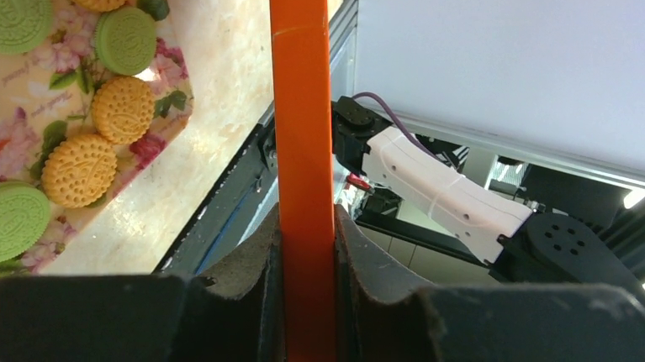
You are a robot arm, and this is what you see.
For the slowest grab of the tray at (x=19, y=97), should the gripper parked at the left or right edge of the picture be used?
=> Right.
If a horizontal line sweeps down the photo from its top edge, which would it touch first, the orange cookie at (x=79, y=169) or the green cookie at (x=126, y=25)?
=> The green cookie.
